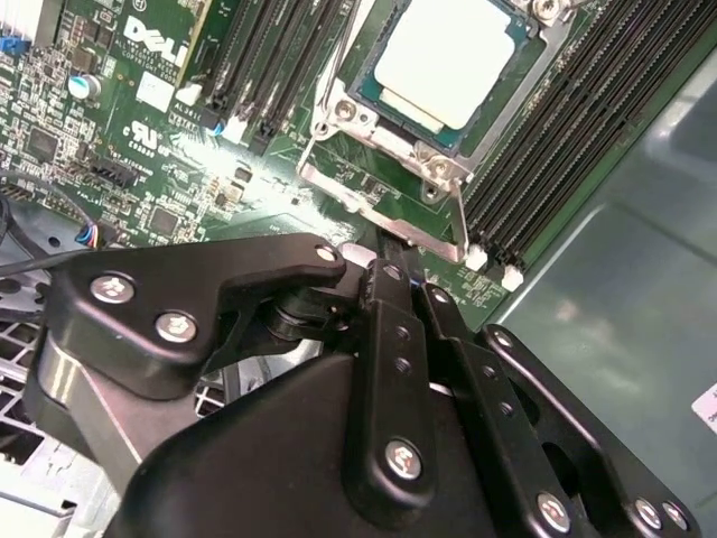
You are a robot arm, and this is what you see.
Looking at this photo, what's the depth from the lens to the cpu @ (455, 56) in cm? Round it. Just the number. 17
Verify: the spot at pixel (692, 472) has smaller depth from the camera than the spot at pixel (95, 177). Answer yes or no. Yes
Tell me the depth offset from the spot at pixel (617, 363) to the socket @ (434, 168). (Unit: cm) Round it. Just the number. 4
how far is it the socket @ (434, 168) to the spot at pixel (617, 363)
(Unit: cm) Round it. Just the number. 10
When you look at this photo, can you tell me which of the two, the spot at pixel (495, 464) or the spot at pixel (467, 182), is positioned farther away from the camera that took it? spot at pixel (467, 182)
